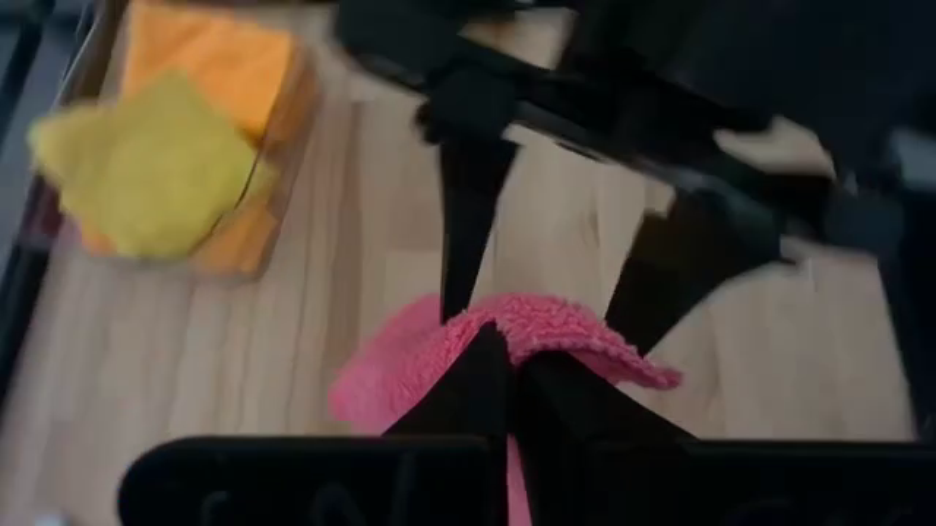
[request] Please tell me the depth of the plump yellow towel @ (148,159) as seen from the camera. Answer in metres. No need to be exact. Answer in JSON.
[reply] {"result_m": 0.31}
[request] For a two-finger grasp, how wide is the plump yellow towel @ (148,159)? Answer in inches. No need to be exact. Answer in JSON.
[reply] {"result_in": 4}
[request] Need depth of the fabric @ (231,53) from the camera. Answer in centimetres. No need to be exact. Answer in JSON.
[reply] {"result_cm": 39}
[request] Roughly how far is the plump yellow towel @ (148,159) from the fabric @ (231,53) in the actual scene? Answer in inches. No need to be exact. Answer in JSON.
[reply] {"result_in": 5}
